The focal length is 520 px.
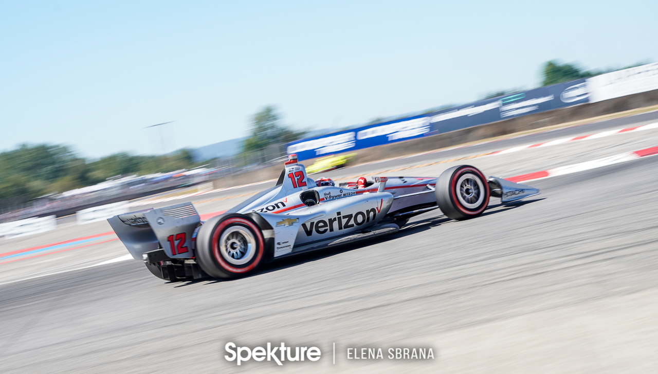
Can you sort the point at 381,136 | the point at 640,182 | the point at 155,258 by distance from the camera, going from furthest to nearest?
the point at 381,136
the point at 640,182
the point at 155,258

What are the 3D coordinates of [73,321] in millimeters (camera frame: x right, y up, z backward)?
(-2572, -1352, -5250)

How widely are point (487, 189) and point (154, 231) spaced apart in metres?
4.34

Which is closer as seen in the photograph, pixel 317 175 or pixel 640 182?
pixel 640 182

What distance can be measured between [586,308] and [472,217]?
12.5ft

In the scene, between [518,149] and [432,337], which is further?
[518,149]

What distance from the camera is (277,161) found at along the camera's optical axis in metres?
27.7

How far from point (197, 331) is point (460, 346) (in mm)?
2093

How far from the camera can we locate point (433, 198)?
7.29 meters

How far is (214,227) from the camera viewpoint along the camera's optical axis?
543 centimetres

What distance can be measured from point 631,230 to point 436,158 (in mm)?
14205

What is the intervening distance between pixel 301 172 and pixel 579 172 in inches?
252

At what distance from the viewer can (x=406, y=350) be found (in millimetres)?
3098

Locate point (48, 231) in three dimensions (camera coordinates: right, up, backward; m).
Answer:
(-10.98, -1.73, -20.41)

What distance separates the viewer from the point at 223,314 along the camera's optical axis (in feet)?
14.6

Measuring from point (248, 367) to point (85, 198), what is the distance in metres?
38.4

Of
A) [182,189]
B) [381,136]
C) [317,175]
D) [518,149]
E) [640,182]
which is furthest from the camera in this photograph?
[182,189]

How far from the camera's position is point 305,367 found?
3.12 m

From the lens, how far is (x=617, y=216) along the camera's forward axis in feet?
18.3

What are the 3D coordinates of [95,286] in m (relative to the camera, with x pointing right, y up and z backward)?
(-3.19, -1.36, -7.12)

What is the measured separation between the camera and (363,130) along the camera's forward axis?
26734 mm

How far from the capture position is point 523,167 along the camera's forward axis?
42.2ft

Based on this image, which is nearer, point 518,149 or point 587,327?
point 587,327
